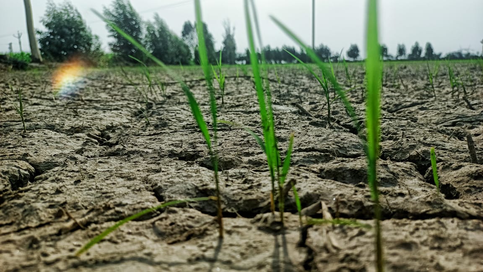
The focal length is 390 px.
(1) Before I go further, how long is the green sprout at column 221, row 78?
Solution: 0.14 m
